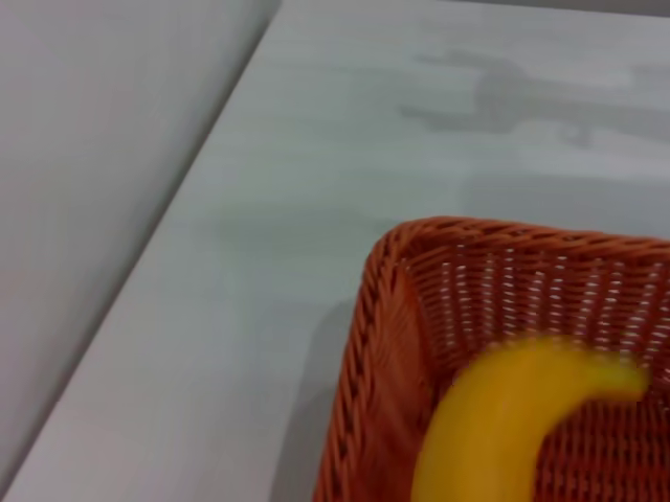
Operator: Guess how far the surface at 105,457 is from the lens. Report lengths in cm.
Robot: 33.8 centimeters or so.
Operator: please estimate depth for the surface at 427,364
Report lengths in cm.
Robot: 34.5 centimeters or so.
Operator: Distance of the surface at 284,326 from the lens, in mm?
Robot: Roughly 383 millimeters.
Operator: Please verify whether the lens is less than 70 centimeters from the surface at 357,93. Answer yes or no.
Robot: yes
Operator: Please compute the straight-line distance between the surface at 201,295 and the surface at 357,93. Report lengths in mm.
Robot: Roughly 218 millimeters.
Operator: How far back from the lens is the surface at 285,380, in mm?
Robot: About 361 millimeters from the camera.
